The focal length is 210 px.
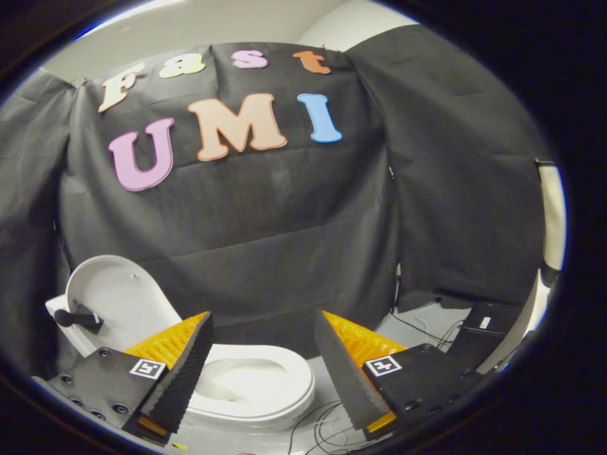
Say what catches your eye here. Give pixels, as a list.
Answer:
- white toilet [263,395]
- dark flush lever [76,318]
- dark box [481,332]

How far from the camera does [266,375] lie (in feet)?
1.27

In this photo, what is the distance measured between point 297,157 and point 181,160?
44.6 cm

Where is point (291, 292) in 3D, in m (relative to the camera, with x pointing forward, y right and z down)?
(0.789, -0.040, 0.295)

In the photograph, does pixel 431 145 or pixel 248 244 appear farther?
pixel 431 145

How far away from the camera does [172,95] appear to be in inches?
22.39

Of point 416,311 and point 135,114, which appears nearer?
point 135,114

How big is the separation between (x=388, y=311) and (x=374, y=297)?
19.8 cm

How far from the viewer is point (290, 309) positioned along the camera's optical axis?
0.78m

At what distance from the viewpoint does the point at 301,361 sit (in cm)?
39.3

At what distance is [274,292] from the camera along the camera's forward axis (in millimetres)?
766

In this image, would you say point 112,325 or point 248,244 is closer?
point 112,325

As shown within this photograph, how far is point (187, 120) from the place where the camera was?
60.8cm

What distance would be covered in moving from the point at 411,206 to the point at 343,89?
77.3 centimetres

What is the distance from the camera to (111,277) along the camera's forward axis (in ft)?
1.11

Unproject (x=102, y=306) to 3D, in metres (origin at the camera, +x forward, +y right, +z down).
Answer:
(0.273, -0.457, 0.213)

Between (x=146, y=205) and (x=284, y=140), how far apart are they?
1.977 ft

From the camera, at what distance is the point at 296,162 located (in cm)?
77.7
